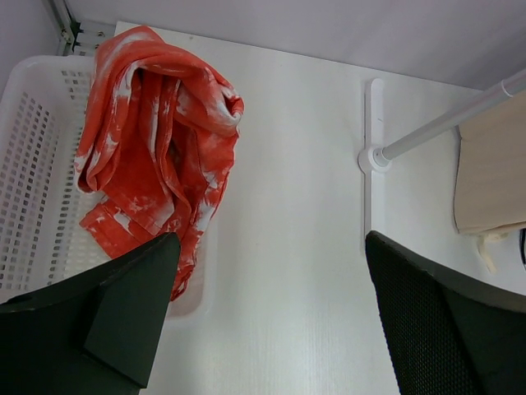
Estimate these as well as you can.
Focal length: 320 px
Question: distance left right from fingers to the white basket seen at column 46, row 248? No need to be exact. Don't use digits.
Answer: Thirty-one centimetres left

Question: The white basket seen at column 46, row 248 — how far ahead of the fingertips along the approach axis? No need to be exact. Don't use digits.
Answer: Fourteen centimetres

